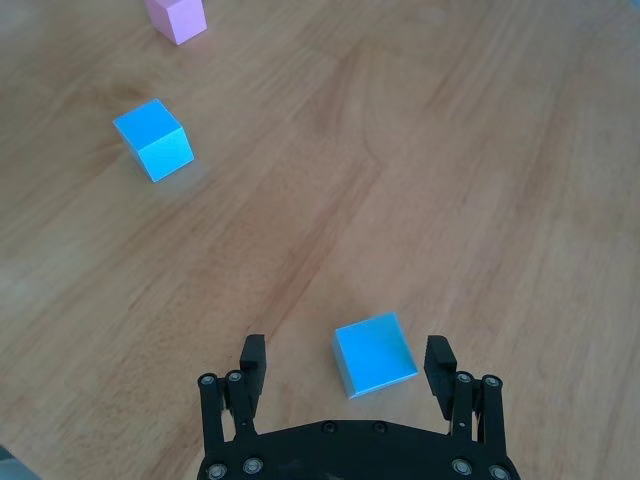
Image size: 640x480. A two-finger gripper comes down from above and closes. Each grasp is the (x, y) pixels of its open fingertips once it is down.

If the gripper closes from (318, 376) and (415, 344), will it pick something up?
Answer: Yes

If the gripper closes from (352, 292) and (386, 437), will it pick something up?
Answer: Yes

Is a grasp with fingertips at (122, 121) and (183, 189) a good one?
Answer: Yes

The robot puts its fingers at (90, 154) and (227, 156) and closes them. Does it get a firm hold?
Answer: Yes

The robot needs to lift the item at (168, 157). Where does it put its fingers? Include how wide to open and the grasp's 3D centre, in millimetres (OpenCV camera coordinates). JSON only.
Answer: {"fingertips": [[121, 171], [194, 129]], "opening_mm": 53, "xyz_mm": [-103, -59, 251]}

